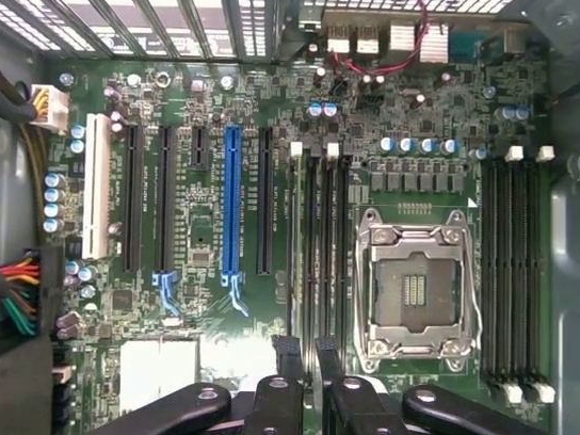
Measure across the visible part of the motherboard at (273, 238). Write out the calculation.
True size ≈ 31.9 cm
Opposite edges: (52, 242), (548, 235)
Size in pixels = √((548 - 52)² + (242 - 235)²) = 496 px
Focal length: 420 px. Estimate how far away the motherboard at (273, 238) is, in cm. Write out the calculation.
Distance from the camera = focal length × true size / size in pixels = 420 × 31.9 / 496 = 27.0 cm
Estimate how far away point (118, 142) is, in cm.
26.4
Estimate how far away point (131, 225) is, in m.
0.255
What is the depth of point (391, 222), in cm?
27.0
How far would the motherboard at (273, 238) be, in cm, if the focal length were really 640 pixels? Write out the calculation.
Distance from the camera = focal length × true size / size in pixels = 640 × 31.9 / 496 = 41.2 cm
